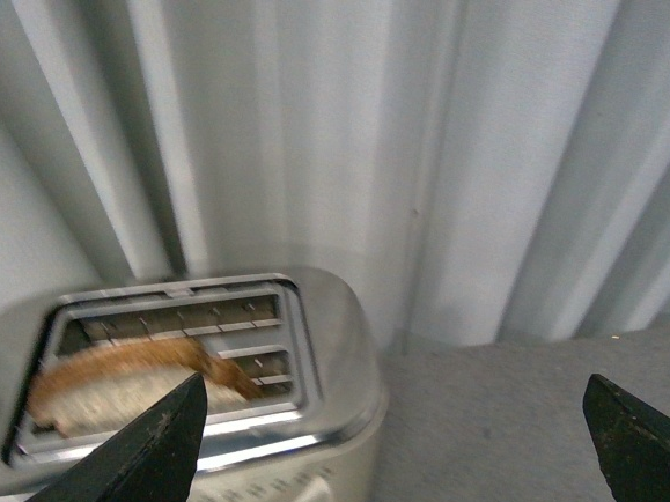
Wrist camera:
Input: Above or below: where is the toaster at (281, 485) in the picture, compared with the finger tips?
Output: Below.
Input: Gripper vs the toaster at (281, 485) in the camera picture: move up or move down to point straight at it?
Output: down
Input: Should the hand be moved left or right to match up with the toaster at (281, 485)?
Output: left
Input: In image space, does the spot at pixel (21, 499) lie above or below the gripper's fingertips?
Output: Below.
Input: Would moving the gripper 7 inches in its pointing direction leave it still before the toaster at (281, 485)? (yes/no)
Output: No.
